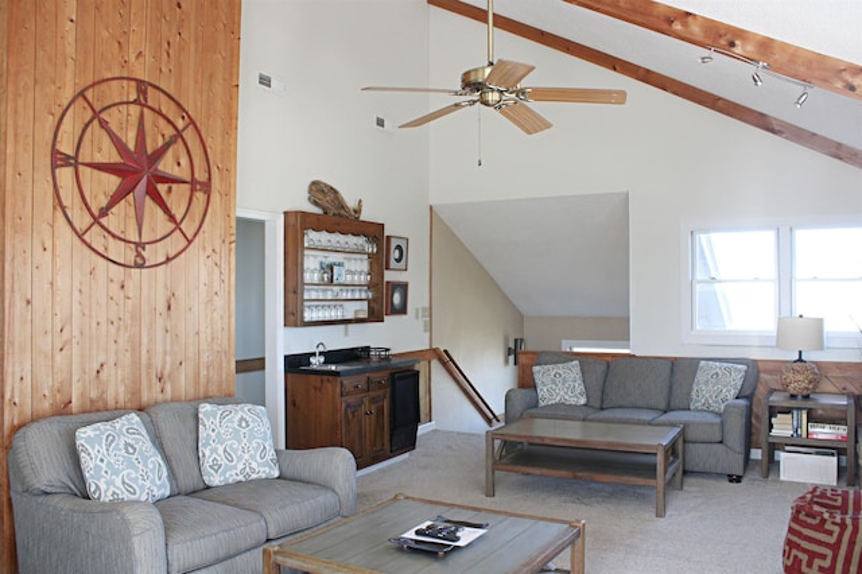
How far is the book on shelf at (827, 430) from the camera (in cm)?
587.9
